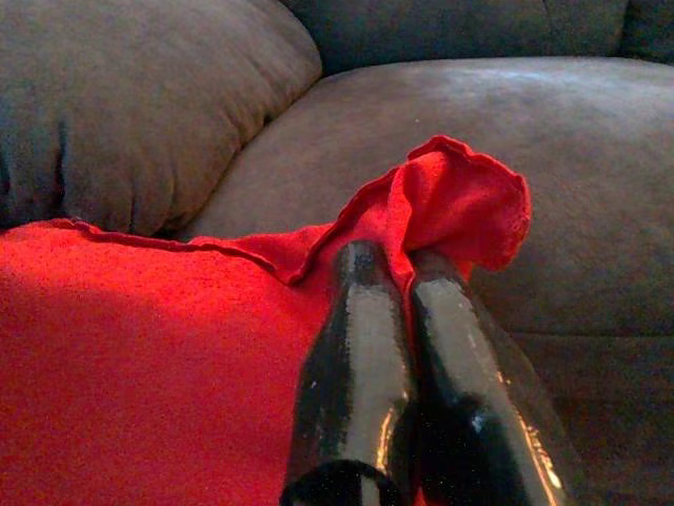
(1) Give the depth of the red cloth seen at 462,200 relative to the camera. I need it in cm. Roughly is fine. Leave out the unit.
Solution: 10
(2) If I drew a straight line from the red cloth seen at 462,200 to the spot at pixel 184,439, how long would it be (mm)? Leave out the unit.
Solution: 88
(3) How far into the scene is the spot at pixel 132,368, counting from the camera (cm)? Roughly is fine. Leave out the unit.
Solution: 12
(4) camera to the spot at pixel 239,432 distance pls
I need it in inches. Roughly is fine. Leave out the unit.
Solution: 4
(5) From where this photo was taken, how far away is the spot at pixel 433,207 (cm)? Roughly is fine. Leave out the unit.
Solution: 10
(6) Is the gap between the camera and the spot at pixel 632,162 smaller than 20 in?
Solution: Yes.
